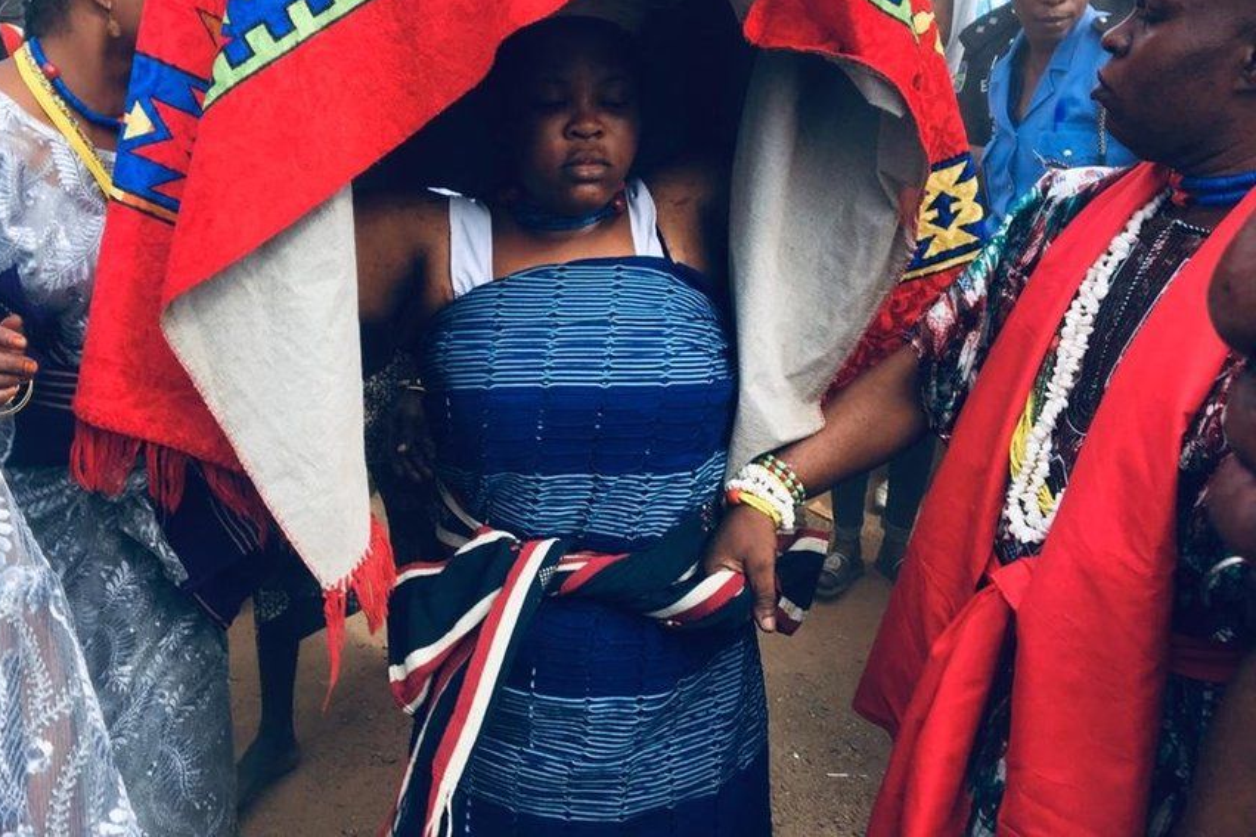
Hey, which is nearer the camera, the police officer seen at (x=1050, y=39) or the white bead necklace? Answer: The white bead necklace.
